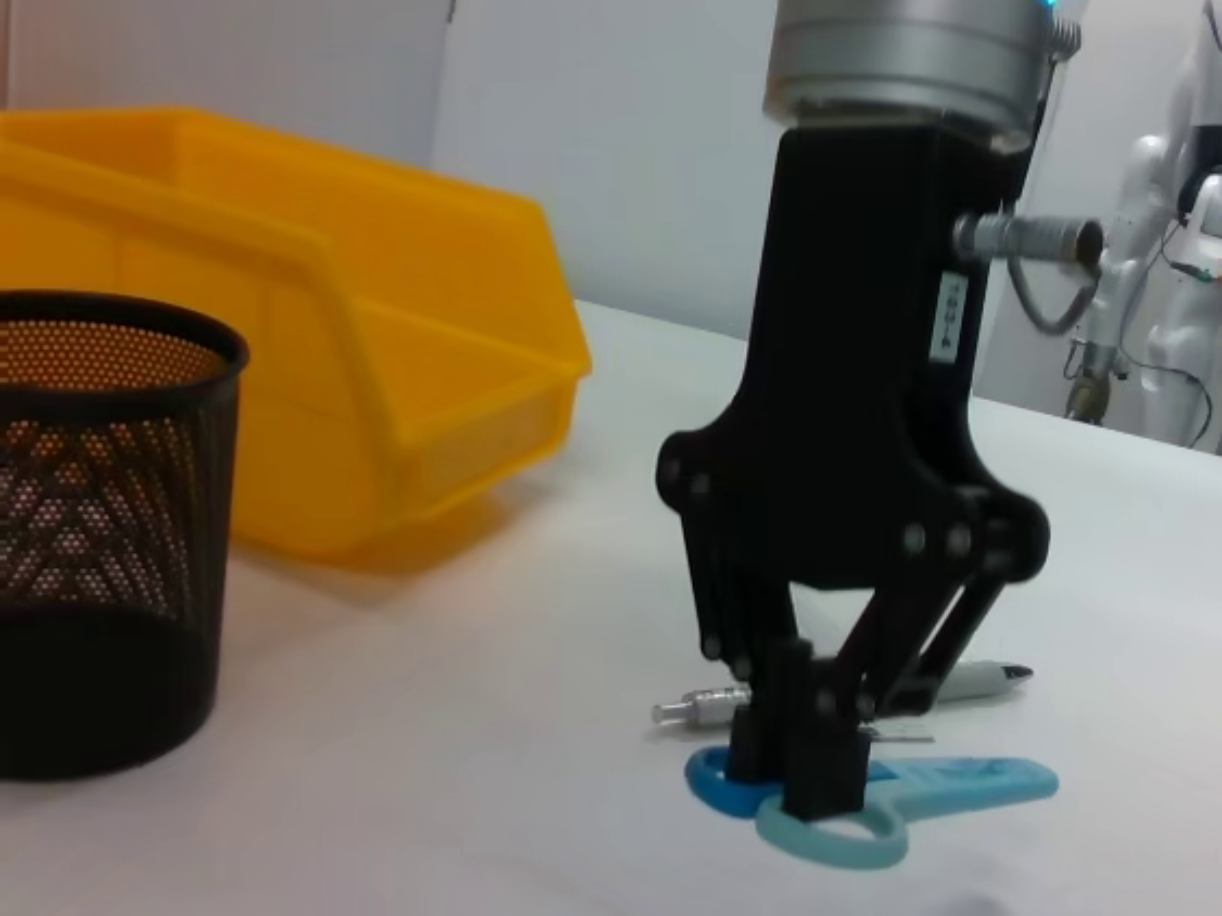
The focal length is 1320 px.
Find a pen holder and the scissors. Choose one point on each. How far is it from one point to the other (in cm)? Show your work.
Pen holder: at (98, 528), depth ~ 31.8 cm
Scissors: at (956, 789), depth ~ 34.7 cm
Difference in the image plane ~ 22.2 cm
Depth difference = 34.7 - 31.8 = 2.9 cm
Total distance = sqrt(difference in the image plane**2 + depth difference**2) = sqrt(22.2**2 + 2.9**2) = 22.4 cm
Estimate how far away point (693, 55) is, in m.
0.862
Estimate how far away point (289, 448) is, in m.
0.445
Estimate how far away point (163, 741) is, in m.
0.350
